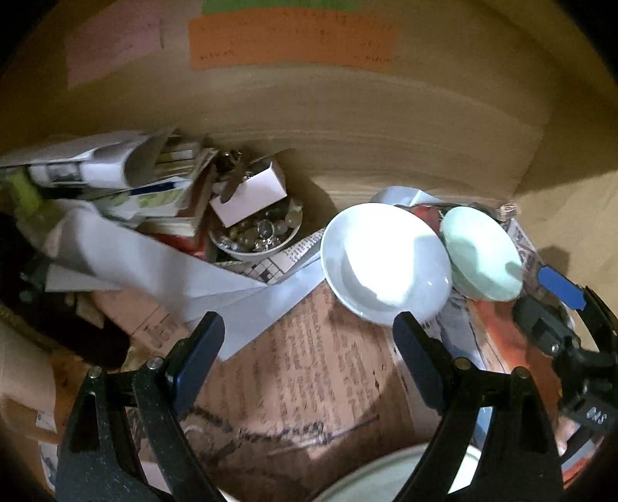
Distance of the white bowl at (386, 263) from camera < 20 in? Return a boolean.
true
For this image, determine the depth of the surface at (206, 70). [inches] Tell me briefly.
I'd estimate 6.6 in.
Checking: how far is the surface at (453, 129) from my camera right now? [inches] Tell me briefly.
Somewhere near 9.1 in.
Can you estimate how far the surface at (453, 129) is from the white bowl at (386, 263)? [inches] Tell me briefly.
7.6 in or so.
